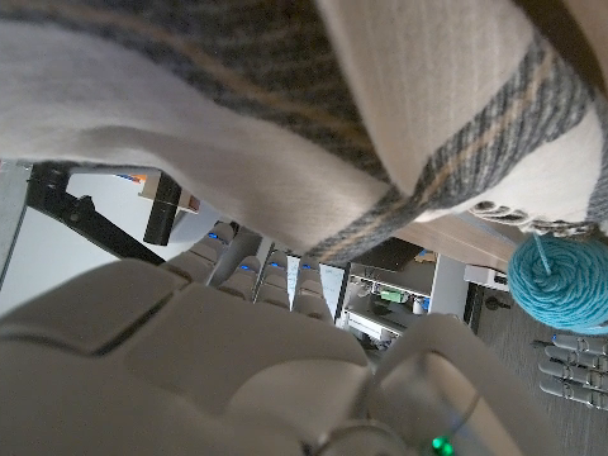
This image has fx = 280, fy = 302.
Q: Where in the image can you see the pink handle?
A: not in the image
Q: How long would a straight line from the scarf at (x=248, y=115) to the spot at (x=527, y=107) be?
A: ~86 mm
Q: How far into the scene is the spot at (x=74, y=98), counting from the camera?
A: ~87 mm
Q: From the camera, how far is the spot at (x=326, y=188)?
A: ~104 mm
